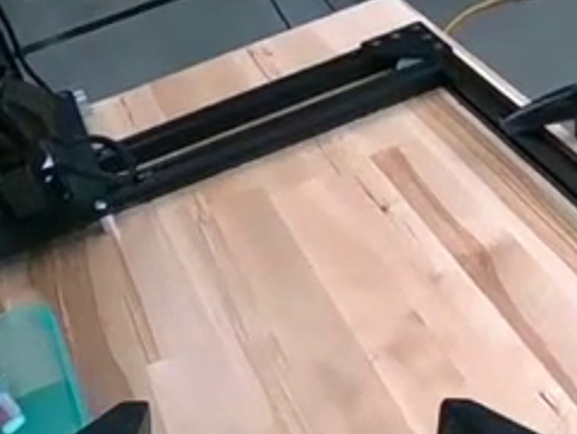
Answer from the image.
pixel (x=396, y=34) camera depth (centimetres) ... 72.7
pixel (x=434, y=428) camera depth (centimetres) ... 43.7
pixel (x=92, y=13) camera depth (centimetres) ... 283.1
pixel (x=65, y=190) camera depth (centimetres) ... 61.8
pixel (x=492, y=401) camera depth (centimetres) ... 44.5
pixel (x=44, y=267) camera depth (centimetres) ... 59.9
